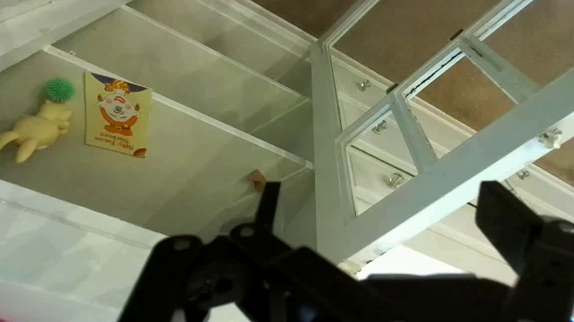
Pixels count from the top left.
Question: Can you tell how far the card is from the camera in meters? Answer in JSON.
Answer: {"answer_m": 0.632}

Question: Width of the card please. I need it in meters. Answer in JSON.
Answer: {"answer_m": 0.107}

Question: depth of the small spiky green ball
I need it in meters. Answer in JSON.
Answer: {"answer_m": 0.588}

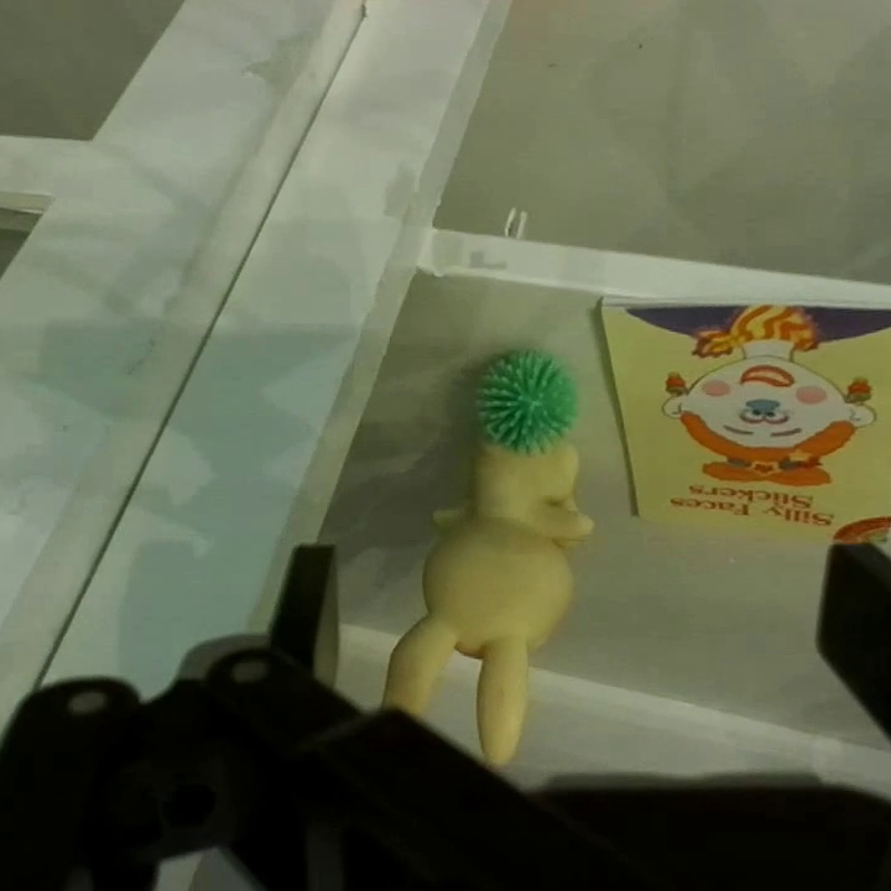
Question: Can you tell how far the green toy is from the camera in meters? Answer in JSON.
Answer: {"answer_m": 0.333}

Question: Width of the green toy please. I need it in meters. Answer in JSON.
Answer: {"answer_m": 0.038}

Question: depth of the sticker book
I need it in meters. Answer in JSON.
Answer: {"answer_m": 0.336}

